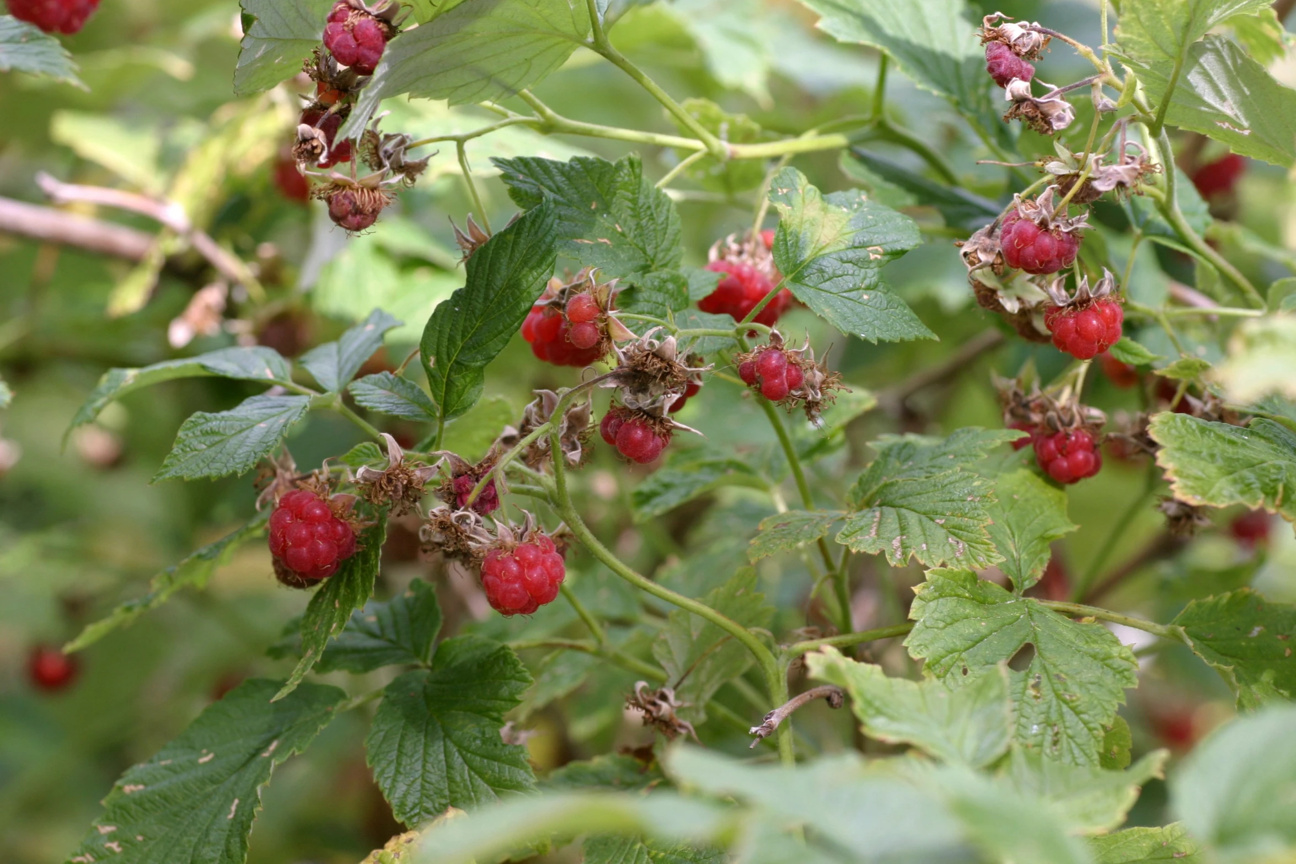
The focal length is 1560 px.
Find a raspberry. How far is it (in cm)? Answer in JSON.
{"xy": [309, 536], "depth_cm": 30.1}
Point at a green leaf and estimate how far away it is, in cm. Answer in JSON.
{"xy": [1053, 671], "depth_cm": 29.6}
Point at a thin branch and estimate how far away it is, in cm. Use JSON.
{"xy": [793, 705], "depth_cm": 29.5}
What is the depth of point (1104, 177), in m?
0.299
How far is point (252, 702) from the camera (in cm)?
34.4
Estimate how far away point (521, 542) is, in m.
0.294
